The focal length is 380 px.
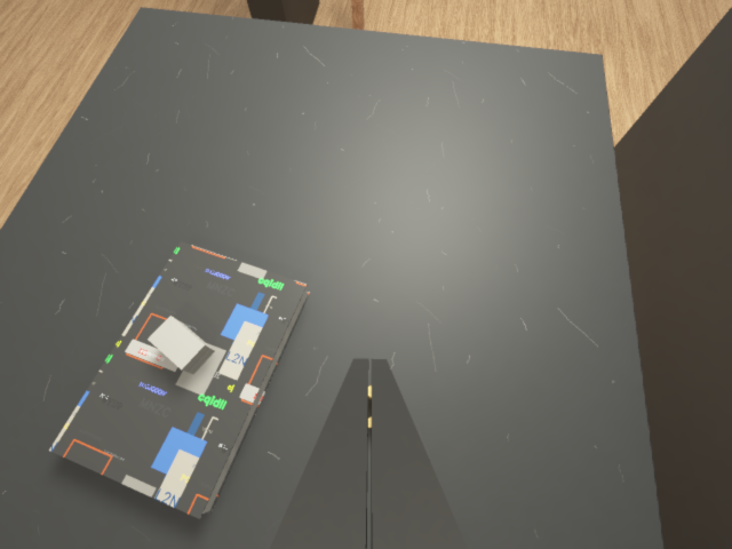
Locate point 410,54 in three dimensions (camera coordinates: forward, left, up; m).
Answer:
(0.513, -0.059, 0.296)

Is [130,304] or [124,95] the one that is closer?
[130,304]

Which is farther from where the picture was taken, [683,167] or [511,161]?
[683,167]

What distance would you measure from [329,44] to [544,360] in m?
0.480

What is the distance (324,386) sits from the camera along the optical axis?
0.340 m

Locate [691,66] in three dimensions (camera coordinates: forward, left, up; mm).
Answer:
(501, -427, 273)

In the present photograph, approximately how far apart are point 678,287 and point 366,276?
391mm

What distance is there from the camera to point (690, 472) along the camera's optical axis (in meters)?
0.411

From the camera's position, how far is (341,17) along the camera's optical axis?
1.695 metres

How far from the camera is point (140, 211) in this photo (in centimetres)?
41.5

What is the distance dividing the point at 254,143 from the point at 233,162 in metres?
0.035

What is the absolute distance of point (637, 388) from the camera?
1.108 ft

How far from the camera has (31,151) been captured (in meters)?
1.398

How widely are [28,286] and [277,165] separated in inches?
10.95

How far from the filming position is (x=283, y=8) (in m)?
1.316

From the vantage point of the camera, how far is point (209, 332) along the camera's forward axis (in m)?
0.337

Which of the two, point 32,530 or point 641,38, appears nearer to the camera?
point 32,530
